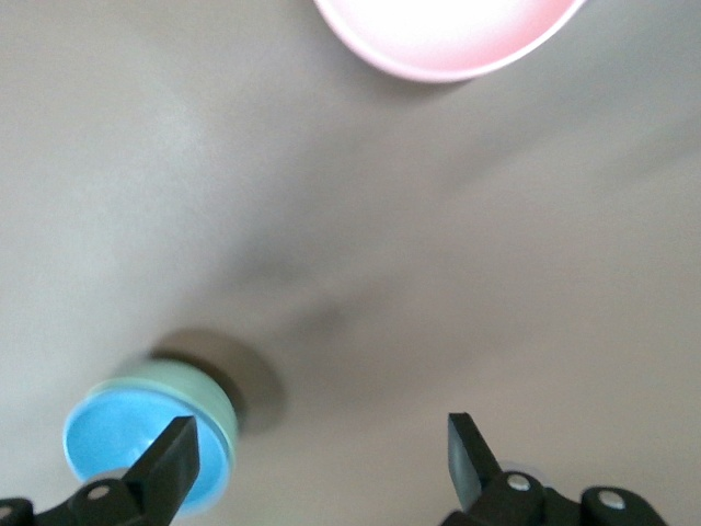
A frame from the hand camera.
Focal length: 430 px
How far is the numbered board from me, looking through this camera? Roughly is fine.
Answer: I can't see the numbered board here.
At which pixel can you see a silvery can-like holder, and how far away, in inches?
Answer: I don't see any silvery can-like holder in this image.
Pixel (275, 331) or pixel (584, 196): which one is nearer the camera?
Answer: Looks like pixel (584, 196).
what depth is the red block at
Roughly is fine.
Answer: I can't spot any red block.
